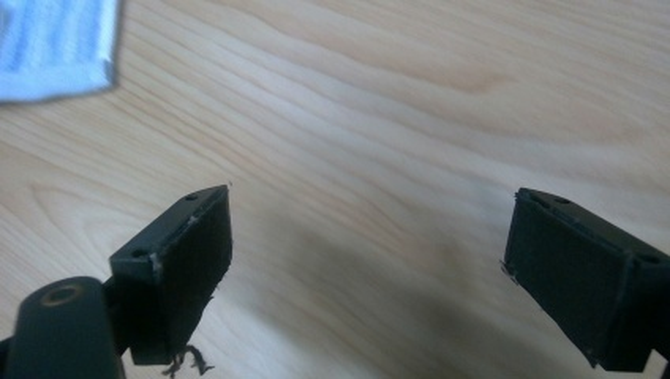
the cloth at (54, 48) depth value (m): 0.162
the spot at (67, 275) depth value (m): 0.133
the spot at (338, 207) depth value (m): 0.131
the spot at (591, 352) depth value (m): 0.067
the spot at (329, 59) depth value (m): 0.149
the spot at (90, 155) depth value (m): 0.146
